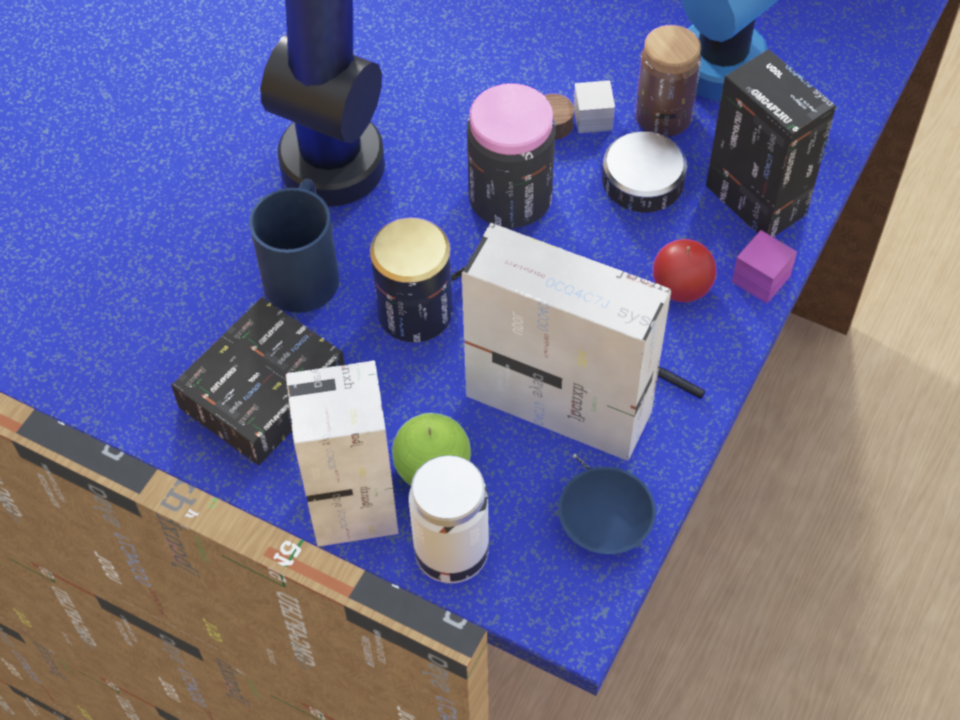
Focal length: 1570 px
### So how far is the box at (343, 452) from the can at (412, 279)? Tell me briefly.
approx 0.7 ft

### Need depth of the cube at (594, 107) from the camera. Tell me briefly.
That's 5.4 ft.

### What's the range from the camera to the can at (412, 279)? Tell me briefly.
4.7 ft.

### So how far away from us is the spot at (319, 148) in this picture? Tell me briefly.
It's about 5.1 ft away.

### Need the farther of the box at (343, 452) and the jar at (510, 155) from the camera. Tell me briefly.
Looks like the jar.

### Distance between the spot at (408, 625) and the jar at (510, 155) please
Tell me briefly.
Around 2.7 ft, point to point.

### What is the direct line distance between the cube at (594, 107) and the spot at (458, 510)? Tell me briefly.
Close to 1.8 ft.

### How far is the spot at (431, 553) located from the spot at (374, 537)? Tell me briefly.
Close to 0.3 ft.

